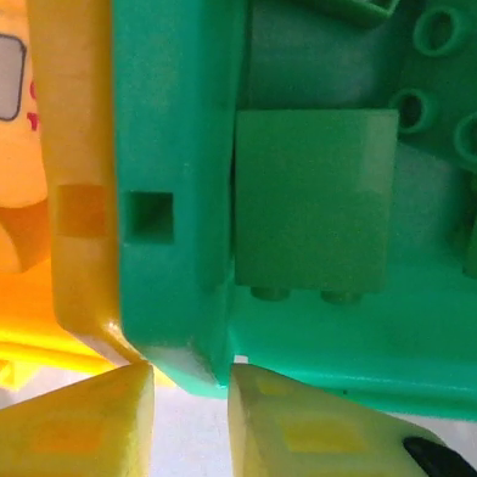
Input: What width must the gripper clear to close on the green lego seen at (313, 168), in inches? Answer in JSON.
Output: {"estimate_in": 1.1}
Input: Range to the green lego seen at (313, 168), in inches? Answer in JSON.
Output: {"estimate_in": 3.3}
